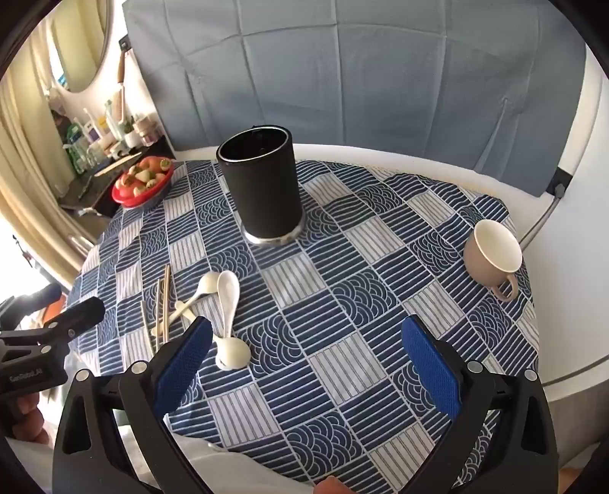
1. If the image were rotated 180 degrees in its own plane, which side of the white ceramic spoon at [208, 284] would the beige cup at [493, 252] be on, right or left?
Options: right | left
left
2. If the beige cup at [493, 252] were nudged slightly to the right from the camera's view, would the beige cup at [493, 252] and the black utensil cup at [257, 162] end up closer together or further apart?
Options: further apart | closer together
further apart
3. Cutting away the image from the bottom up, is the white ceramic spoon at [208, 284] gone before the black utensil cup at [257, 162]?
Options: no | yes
yes
